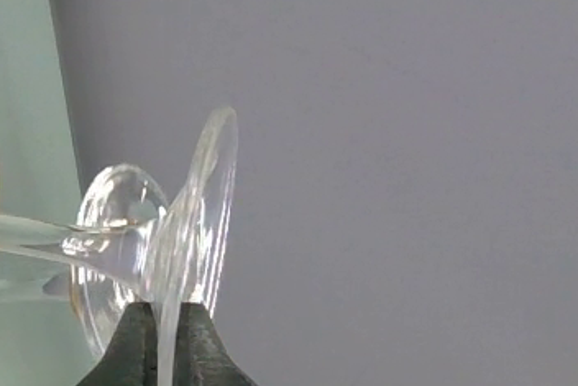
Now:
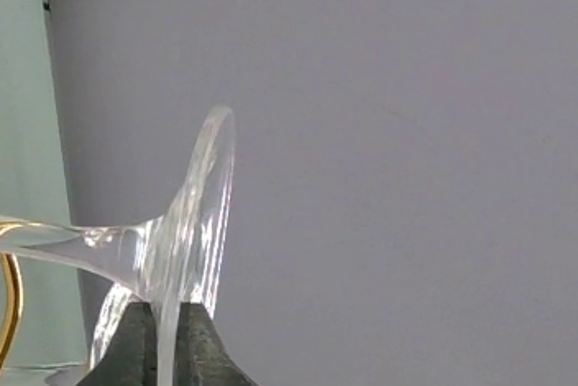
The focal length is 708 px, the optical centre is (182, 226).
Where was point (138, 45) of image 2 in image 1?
[142, 15]
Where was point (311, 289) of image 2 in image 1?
[323, 253]
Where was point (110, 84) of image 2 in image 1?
[116, 56]
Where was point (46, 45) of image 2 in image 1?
[50, 18]
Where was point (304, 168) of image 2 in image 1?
[312, 130]
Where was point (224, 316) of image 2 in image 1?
[237, 283]
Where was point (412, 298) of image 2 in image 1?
[426, 257]
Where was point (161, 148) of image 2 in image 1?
[168, 118]
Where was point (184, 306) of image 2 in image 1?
on the gripper
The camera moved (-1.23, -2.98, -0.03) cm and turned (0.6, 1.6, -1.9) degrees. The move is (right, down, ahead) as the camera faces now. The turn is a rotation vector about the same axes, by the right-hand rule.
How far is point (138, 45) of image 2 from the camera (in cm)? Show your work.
Same point in image 1: (142, 15)
Lens distortion: small
With the camera's turn undone = (142, 15) rotated by (-0.6, -1.6, 1.9) degrees = (129, 21)
Shift in y = 21 − 45 = -24 px
Pixels from centre = 21 − 226 = -205 px
Depth = (focal length × move down − pixels from centre × move ahead) / shift = (708 × (-2.98) − (-205) × (-0.03)) / (-24) = (-2109.84 − 6.15) / (-24) = -2115.99 / (-24) = 88.2 cm
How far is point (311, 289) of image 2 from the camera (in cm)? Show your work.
Same point in image 1: (323, 253)
Lens distortion: small
With the camera's turn undone = (323, 253) rotated by (-0.6, -1.6, 1.9) degrees = (302, 265)
Shift in y = 265 − 289 = -24 px
Pixels from centre = 265 − 226 = 39 px
Depth = (focal length × move down − pixels from centre × move ahead) / shift = (708 × (-2.98) − 39 × (-0.03)) / (-24) = (-2109.84 − (-1.17)) / (-24) = -2108.67 / (-24) = 87.9 cm
